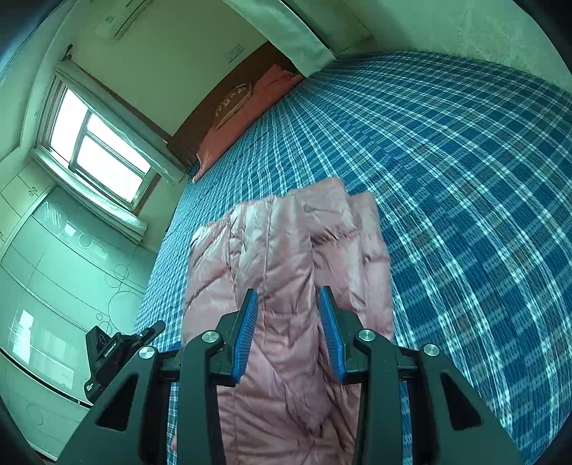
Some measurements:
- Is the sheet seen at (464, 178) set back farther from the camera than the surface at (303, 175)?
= no
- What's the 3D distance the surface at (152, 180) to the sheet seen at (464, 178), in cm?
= 237
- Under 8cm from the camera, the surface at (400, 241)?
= no
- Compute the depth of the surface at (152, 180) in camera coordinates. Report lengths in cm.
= 185
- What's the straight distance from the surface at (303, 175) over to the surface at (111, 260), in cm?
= 255
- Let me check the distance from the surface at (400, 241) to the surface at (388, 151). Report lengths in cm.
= 15
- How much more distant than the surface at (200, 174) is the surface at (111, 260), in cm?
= 50
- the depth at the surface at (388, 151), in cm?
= 27
